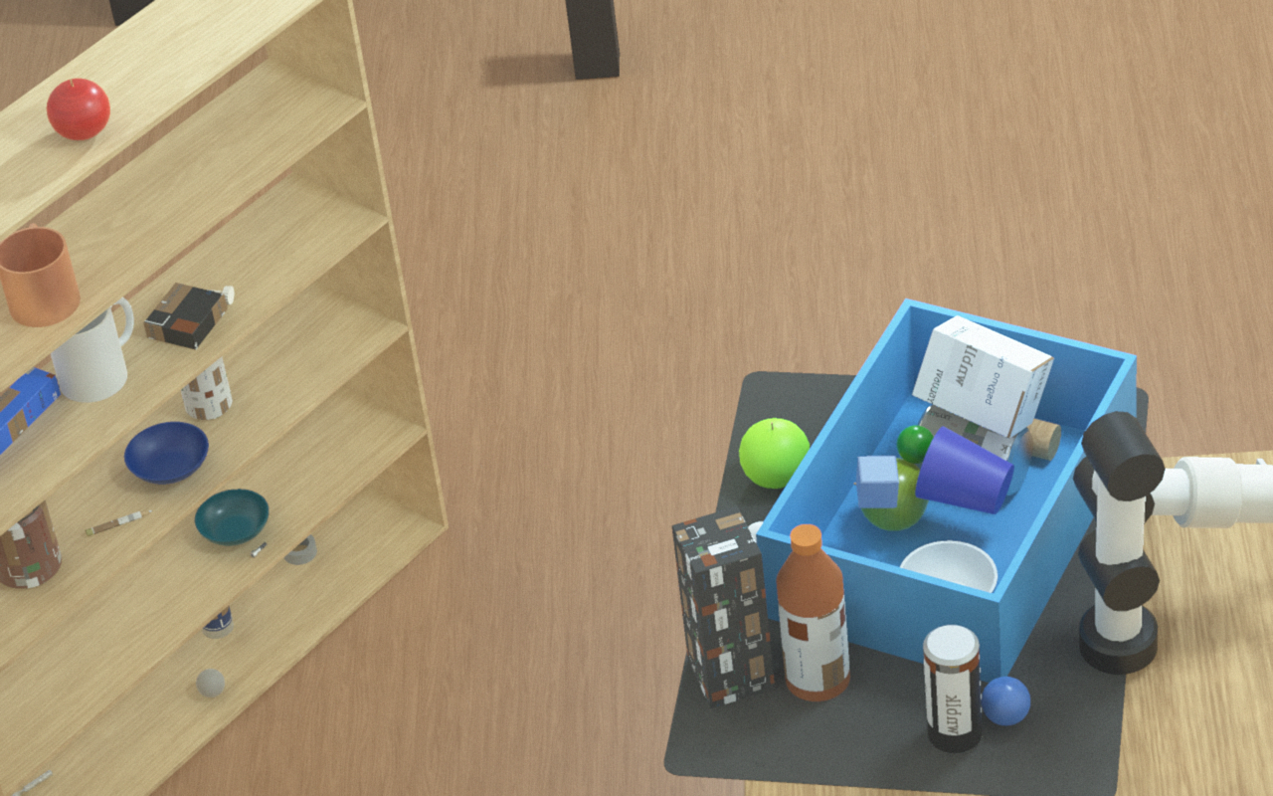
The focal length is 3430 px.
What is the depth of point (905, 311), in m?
3.642
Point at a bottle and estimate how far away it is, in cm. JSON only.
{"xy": [813, 619], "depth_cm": 332.7}
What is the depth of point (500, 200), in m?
5.498
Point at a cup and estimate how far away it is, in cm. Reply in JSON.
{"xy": [963, 474], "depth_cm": 346.6}
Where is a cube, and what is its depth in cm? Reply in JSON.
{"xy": [877, 482], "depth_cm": 346.5}
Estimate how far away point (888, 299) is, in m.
5.233
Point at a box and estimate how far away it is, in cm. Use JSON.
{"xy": [724, 606], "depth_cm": 332.4}
